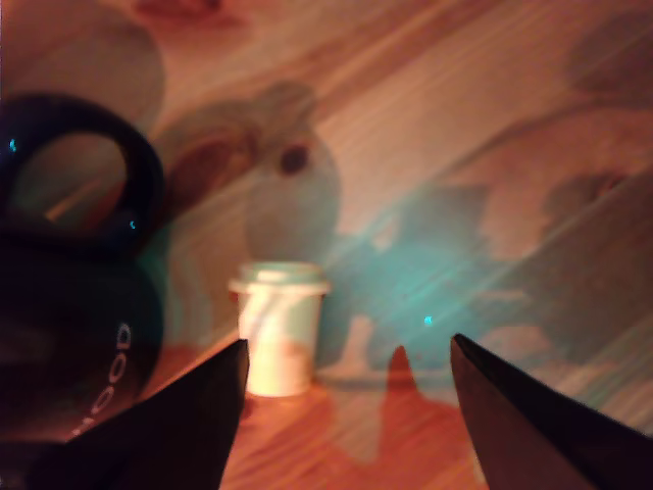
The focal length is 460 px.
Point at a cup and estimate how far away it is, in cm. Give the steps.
Pixel: (280, 293)
Edge pixels: (279, 261), (279, 396)
Apparent size = 396 - 261 = 135 px
Real size ≈ 4.6 cm
Distance from the camera = focal length × real size / apparent size = 460 × 4.6 / 135 = 15.7 cm
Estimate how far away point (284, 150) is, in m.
0.195
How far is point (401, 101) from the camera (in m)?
0.198
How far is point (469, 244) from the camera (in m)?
0.187
